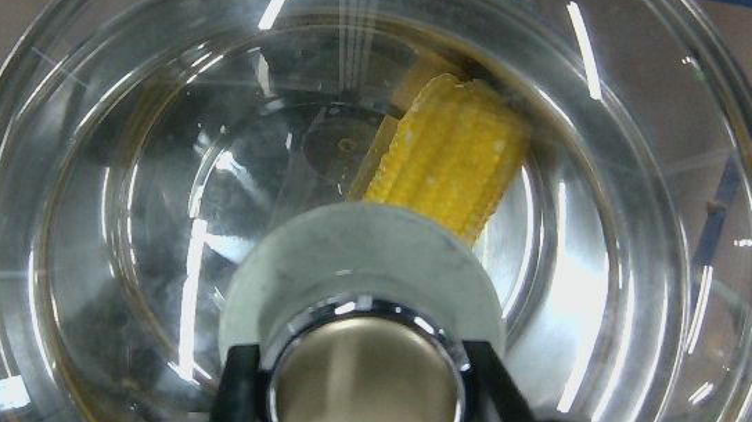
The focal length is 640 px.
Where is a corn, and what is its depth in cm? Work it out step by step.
Pixel: (449, 166)
Endpoints: (395, 127), (510, 182)
Apparent size = √((510 - 395)² + (182 - 127)²) = 127 px
Real size ≈ 5.0 cm
Distance from the camera = focal length · real size / apparent size = 640 · 5.0 / 127 = 25.2 cm
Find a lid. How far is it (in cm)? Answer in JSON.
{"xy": [162, 139], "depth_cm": 26.4}
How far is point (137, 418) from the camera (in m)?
0.235
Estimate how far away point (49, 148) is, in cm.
20.1
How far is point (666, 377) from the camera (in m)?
0.214
